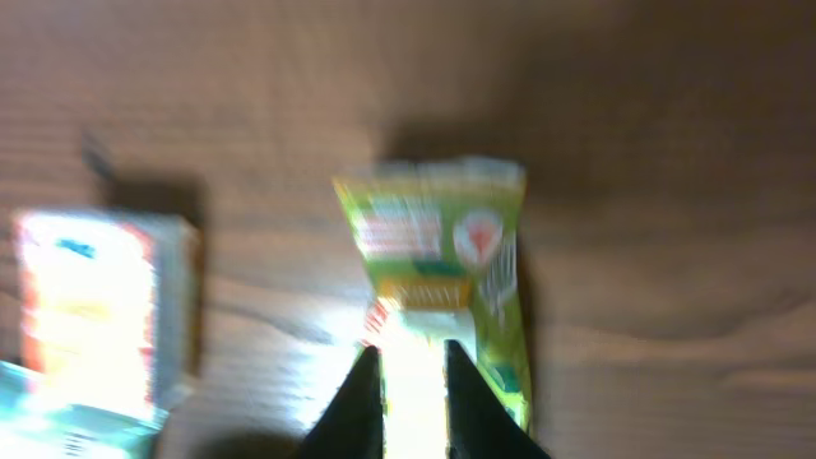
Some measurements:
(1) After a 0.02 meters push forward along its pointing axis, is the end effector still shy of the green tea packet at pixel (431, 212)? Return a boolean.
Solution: True
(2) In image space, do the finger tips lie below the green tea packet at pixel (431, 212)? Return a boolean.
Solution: True
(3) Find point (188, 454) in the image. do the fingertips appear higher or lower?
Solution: Higher
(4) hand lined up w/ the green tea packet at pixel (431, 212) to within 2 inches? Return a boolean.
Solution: True
